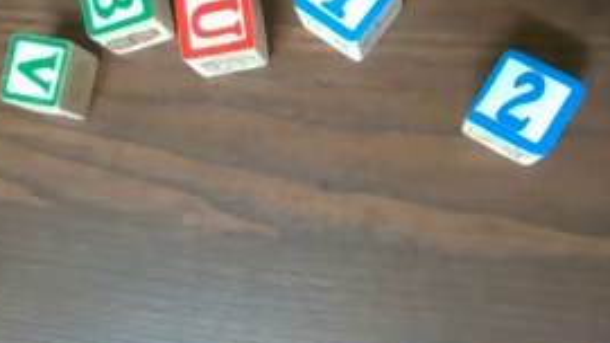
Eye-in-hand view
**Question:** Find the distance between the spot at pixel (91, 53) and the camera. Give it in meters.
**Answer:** 0.325

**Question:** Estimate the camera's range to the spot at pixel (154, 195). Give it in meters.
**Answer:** 0.316

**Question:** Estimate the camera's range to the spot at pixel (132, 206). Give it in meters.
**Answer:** 0.316

